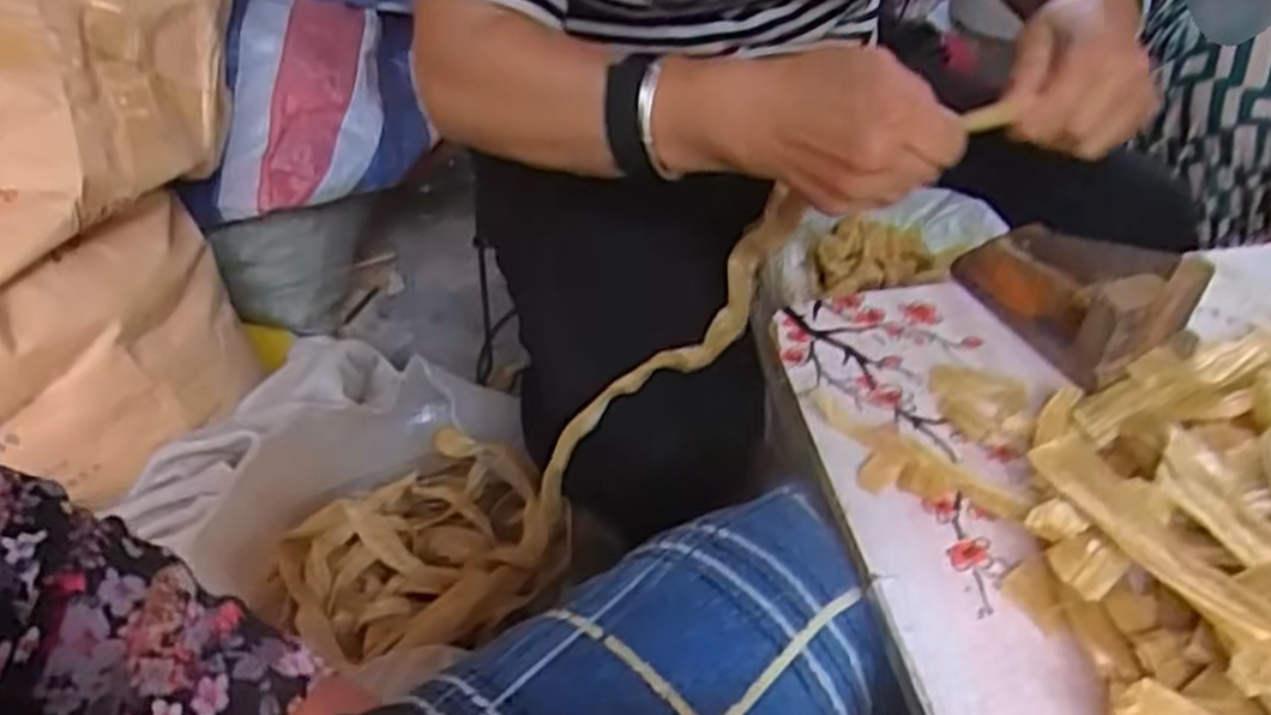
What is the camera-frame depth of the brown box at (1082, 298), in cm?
49.3
